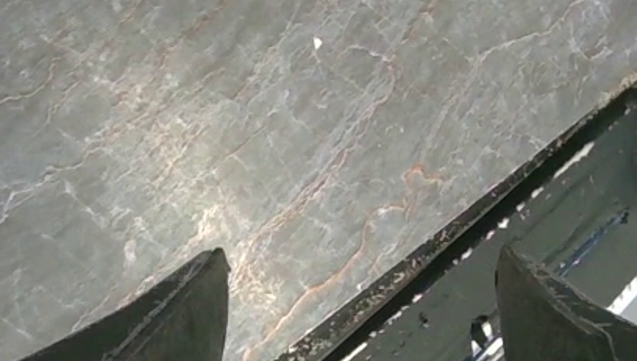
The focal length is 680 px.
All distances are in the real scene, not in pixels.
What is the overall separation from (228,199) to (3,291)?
0.314 ft

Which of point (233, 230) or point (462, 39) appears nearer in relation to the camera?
point (233, 230)

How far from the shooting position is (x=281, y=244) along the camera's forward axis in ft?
1.063

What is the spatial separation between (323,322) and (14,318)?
0.466ft

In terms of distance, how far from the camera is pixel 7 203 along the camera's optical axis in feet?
0.860

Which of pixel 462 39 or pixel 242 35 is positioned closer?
pixel 242 35

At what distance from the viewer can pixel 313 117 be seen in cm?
32.6

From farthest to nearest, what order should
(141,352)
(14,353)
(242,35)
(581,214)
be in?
(581,214)
(242,35)
(14,353)
(141,352)

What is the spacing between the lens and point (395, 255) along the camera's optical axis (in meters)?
0.360

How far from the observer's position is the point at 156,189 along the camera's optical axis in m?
0.291

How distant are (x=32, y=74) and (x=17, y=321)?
0.094 m

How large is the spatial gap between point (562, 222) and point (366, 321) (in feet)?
0.511

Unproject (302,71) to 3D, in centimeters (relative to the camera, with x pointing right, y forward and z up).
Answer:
(-0.7, 32.1, 5.2)

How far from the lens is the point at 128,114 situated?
282 millimetres

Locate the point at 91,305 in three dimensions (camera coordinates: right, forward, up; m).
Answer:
(-0.091, 0.282, -0.051)

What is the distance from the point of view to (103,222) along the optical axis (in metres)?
0.281

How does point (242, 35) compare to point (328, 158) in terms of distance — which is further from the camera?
point (328, 158)

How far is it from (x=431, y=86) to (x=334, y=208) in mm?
87

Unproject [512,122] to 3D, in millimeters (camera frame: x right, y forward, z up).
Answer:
(117, 397, 35)

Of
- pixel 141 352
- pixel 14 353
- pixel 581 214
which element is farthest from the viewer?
pixel 581 214

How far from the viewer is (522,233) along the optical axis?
16.11 inches

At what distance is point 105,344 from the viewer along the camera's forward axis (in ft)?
0.308

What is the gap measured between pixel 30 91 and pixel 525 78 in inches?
10.68
